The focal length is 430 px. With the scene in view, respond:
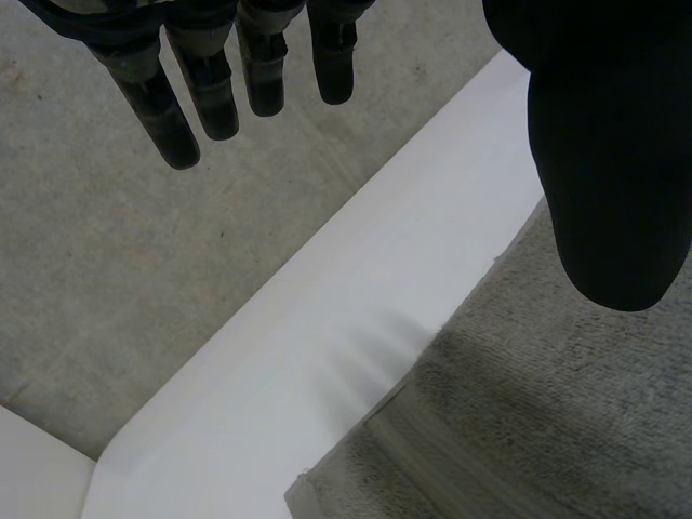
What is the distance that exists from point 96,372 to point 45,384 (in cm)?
6.2

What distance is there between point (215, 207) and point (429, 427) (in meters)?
0.484

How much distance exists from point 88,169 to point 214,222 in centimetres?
17.3

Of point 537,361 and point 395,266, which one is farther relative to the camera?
point 395,266

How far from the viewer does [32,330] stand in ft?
1.833

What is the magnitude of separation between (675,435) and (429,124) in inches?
24.45

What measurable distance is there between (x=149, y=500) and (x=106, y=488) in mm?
140

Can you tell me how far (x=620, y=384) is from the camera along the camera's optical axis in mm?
186

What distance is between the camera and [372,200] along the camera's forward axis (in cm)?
61.0

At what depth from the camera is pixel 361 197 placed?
658 millimetres

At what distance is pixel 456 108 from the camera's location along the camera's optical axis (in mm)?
668

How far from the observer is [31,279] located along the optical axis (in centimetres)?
54.9

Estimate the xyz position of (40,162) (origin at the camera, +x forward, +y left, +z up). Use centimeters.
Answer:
(53.1, 38.7, 12.7)

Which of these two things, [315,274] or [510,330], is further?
[315,274]

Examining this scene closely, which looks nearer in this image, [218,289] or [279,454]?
[279,454]

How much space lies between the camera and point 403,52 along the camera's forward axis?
69.1 centimetres

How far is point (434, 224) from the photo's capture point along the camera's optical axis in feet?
1.384

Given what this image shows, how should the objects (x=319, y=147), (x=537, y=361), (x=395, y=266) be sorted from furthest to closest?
(x=319, y=147) > (x=395, y=266) > (x=537, y=361)

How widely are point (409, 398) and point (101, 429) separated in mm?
547

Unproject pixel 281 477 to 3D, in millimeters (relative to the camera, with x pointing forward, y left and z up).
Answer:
(290, 45, -147)

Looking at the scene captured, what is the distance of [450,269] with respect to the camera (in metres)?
0.343

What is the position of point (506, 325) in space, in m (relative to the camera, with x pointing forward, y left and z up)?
(0.254, -0.096, -0.038)

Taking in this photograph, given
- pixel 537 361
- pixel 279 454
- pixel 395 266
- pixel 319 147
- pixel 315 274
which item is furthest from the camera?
pixel 319 147
